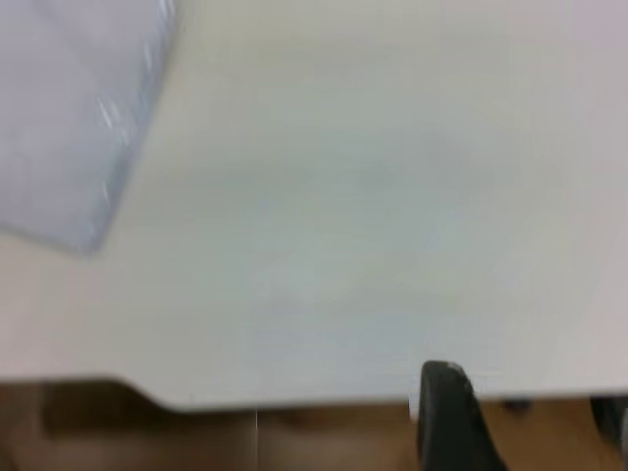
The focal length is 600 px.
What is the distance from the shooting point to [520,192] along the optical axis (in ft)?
1.52

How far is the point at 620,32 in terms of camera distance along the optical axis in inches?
19.35

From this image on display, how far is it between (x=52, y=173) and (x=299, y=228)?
206 mm

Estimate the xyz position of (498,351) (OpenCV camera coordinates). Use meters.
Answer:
(0.138, 0.081, 0.437)

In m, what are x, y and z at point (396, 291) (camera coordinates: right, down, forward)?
(0.067, 0.039, 0.452)

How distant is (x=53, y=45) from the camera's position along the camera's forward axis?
512mm

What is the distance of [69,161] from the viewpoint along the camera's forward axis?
489 mm

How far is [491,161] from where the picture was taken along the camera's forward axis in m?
0.47

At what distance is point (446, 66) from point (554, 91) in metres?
0.09

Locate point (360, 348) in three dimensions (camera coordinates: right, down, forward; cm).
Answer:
(3.8, 8.0, 44.2)

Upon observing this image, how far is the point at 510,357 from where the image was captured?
435 mm

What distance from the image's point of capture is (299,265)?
46.1 cm

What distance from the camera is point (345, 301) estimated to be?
1.482 ft

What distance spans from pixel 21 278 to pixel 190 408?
0.17 metres

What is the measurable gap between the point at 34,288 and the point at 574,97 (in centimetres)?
45.0

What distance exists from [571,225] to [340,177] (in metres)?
0.18

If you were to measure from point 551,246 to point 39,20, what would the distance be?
46.2cm

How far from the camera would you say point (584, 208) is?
1.504 ft
